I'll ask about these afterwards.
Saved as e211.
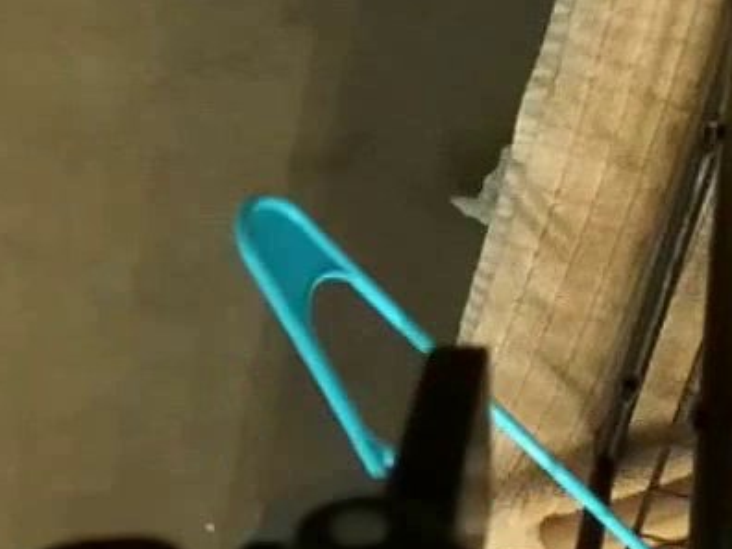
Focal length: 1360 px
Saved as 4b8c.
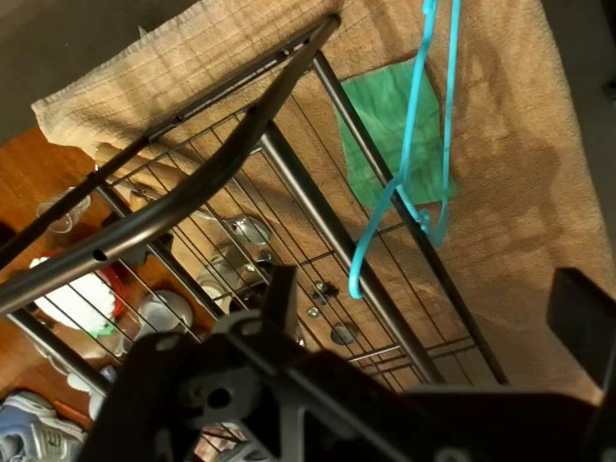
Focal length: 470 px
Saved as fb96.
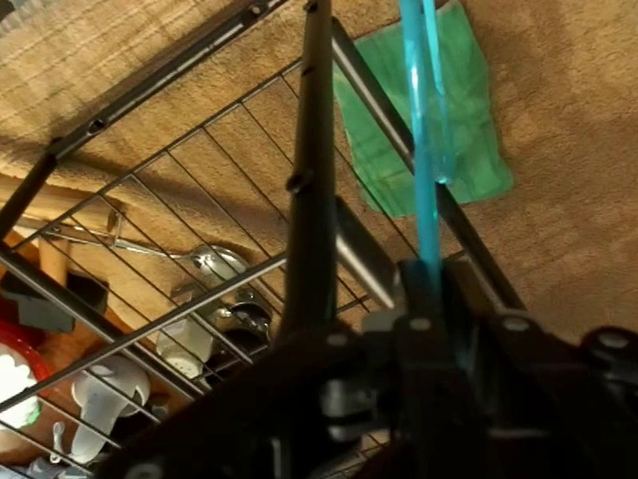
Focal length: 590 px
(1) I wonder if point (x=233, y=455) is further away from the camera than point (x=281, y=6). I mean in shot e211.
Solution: Yes.
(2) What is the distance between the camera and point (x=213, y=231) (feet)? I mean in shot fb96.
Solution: 1.9 feet.
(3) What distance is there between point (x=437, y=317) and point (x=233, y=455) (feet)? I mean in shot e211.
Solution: 1.3 feet.
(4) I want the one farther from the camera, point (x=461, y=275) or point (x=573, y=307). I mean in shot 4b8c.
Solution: Point (x=461, y=275).
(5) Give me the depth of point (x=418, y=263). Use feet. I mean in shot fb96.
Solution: 0.5 feet.
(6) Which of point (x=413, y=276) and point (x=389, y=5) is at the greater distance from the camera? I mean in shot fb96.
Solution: Point (x=389, y=5).
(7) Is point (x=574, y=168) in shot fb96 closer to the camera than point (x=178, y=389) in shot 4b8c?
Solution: No.
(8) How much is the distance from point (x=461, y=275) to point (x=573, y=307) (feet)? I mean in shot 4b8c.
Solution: 1.8 feet.
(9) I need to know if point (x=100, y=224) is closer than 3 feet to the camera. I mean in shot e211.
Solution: No.
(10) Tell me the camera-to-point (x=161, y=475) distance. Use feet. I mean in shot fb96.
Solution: 0.3 feet.
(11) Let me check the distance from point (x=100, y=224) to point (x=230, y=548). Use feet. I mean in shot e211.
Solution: 1.7 feet.
